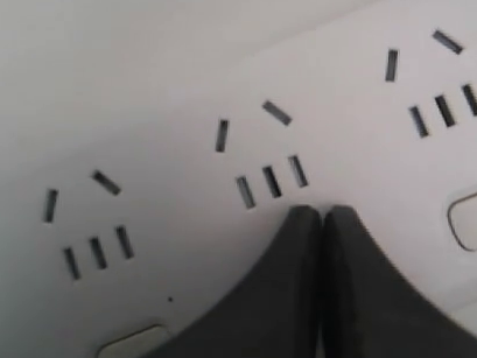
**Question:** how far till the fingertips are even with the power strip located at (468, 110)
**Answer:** 18 millimetres

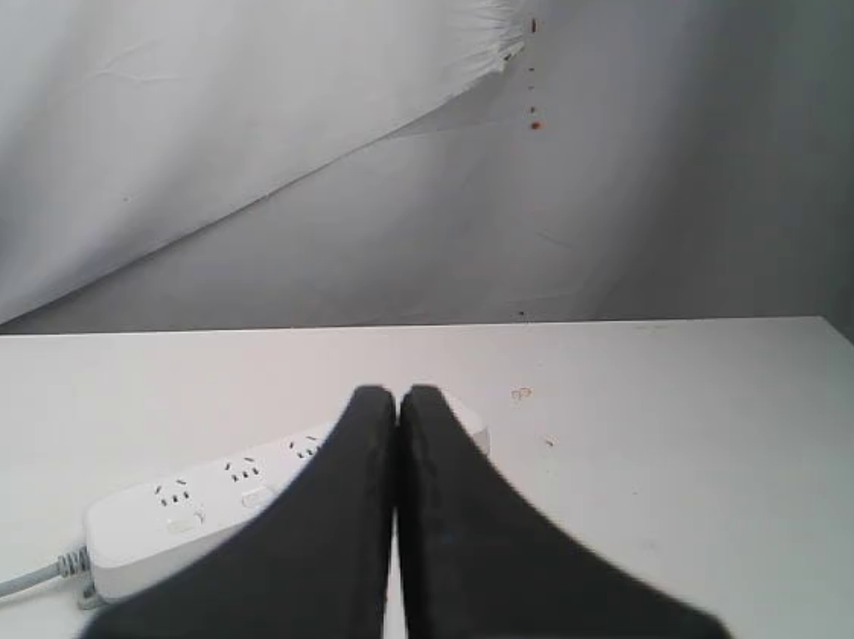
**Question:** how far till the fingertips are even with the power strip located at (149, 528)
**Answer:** 238 millimetres

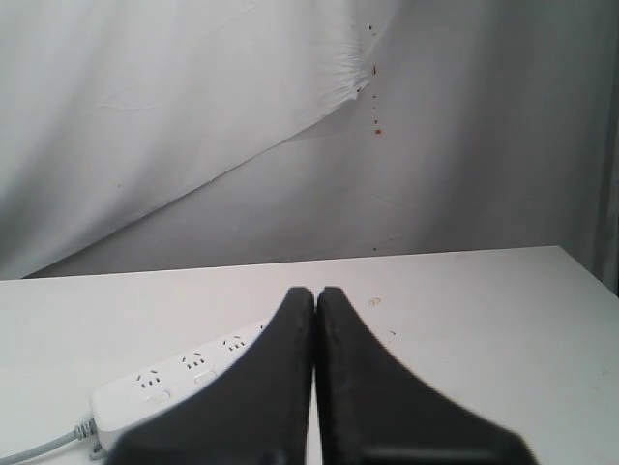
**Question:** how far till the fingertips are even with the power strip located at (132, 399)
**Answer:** 229 millimetres

